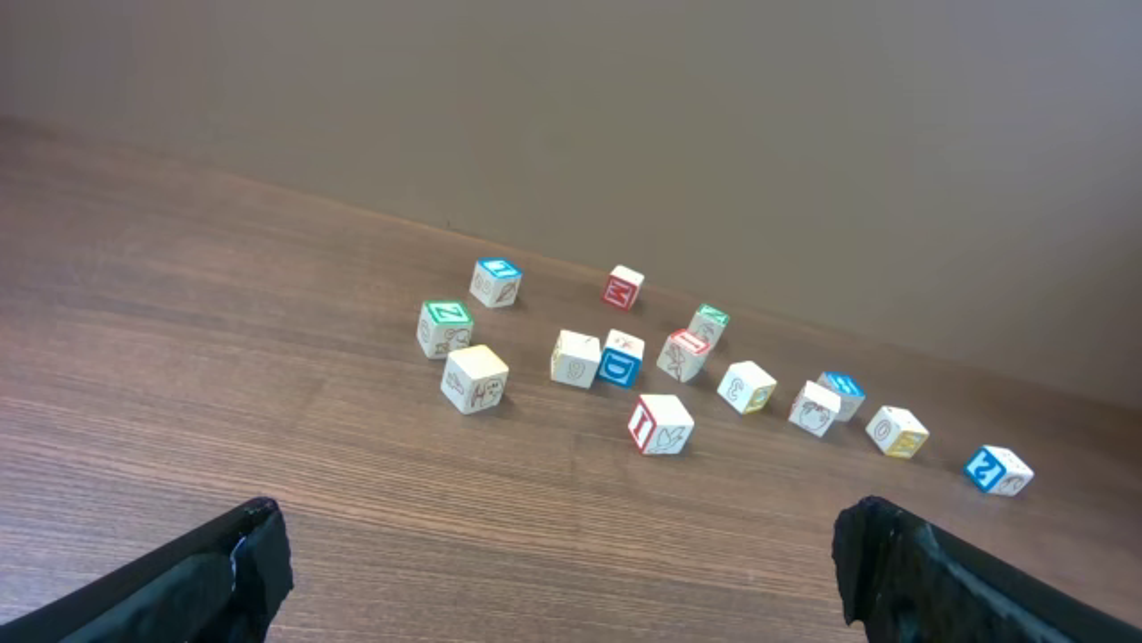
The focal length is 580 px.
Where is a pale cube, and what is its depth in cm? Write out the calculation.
Position in the image: (473, 383)
Endpoints: (465, 413), (482, 346)
Apparent span = √((482 - 465)² + (413 - 346)²) = 69 px
True span ≈ 4.5 cm
Depth = focal length × true span / apparent span = 580 × 4.5 / 69 = 37.8 cm
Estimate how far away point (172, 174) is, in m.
0.53
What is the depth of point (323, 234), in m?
0.52
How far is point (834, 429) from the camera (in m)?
0.50
